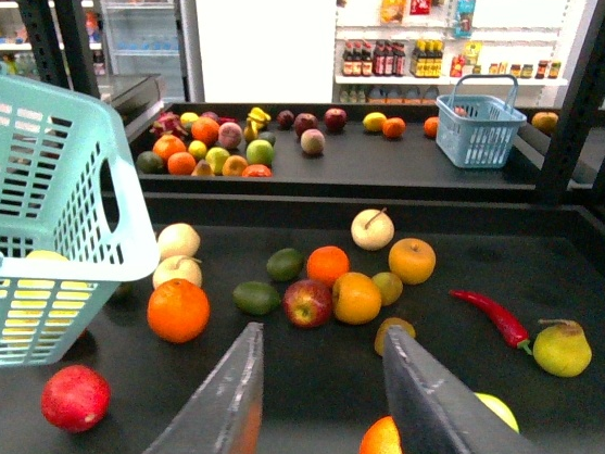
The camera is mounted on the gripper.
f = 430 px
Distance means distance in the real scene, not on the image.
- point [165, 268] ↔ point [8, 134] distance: 33.5 centimetres
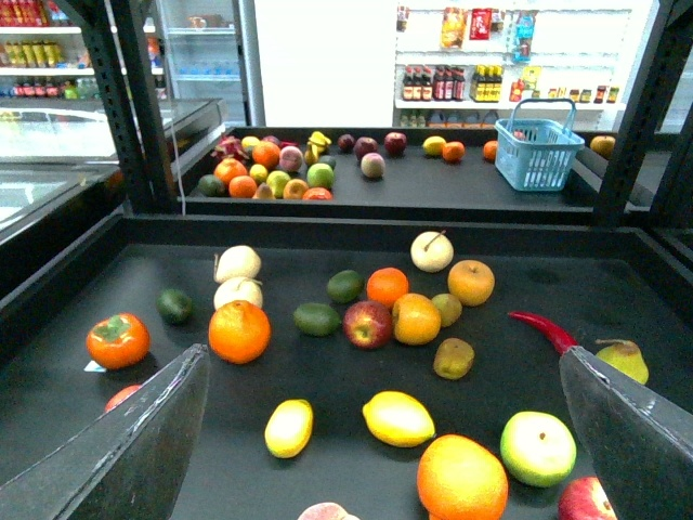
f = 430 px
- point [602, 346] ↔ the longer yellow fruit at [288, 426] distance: 53.9 centimetres
